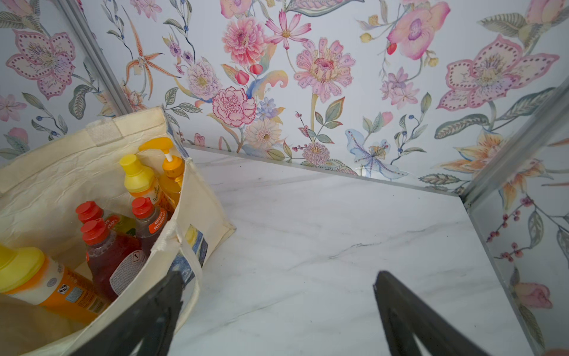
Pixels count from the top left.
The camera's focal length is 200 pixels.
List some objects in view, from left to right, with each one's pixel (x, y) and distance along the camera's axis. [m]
1. beige fabric bag: [41, 191], 0.300 m
2. green bottle red cap: [89, 211], 0.325 m
3. dark red bottle: [114, 258], 0.317 m
4. orange bottle yellow cap: [139, 178], 0.362 m
5. yellow pump bottle: [140, 180], 0.363 m
6. yellow pump bottle: [171, 181], 0.380 m

